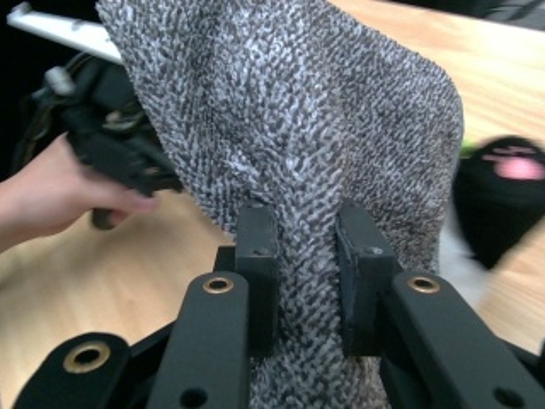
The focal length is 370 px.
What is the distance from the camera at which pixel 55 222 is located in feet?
0.929

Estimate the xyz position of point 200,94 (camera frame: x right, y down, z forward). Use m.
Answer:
(-0.018, -0.028, 0.094)

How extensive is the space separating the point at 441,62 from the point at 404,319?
40.2 cm

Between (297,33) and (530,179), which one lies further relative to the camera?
(530,179)

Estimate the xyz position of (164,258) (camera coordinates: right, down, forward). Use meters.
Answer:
(-0.099, 0.049, 0.337)

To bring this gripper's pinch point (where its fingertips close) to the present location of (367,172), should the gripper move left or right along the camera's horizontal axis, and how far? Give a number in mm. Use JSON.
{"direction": "right", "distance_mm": 24}

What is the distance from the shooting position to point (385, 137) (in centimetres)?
12.9

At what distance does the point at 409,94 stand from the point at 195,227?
253mm

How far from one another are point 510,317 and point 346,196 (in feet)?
0.630

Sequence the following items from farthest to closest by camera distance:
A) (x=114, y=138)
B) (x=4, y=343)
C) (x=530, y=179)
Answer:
1. (x=4, y=343)
2. (x=114, y=138)
3. (x=530, y=179)

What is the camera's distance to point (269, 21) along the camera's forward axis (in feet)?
0.312

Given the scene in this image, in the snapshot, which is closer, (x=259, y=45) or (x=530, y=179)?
(x=259, y=45)

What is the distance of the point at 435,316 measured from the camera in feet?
0.205

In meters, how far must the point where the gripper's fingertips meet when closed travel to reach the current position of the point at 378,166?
0.037

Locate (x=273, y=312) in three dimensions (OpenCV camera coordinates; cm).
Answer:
(0.0, 2.2, 7.6)

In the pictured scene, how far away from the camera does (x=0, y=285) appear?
0.376 m

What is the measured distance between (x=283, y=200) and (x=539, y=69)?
0.379 metres

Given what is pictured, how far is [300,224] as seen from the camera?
0.088 m

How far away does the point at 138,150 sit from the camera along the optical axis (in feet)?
0.810

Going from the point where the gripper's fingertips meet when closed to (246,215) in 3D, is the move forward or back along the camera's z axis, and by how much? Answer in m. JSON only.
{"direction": "back", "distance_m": 0.022}

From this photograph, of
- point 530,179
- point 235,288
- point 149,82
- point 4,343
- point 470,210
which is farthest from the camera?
point 4,343

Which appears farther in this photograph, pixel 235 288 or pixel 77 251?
pixel 77 251

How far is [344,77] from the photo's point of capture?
12.4 cm

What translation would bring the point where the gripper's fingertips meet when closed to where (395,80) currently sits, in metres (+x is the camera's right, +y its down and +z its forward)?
(0.037, -0.051, 0.022)

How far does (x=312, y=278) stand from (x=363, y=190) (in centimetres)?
4.7

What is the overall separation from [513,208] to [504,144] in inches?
1.31

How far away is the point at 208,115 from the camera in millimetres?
95
